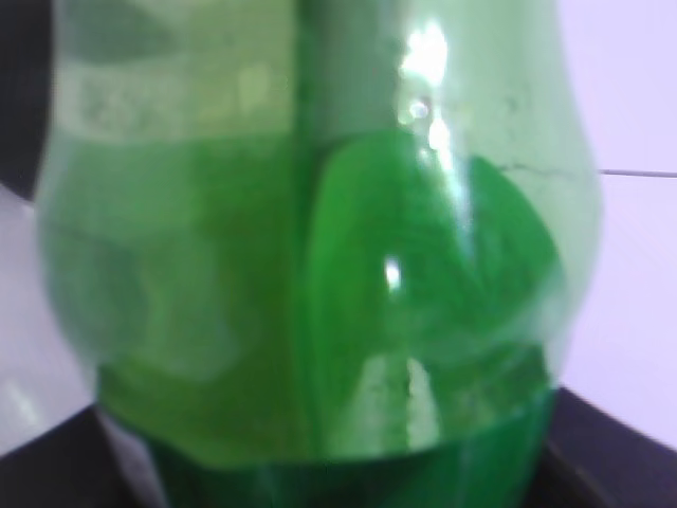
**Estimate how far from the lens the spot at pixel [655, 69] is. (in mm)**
Close to 314 mm.

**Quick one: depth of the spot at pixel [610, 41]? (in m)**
That's 0.322 m.

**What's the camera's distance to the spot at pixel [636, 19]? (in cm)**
31.6 cm, roughly.

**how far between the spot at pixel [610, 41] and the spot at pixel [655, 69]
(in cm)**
About 3.1 cm, straight-line.

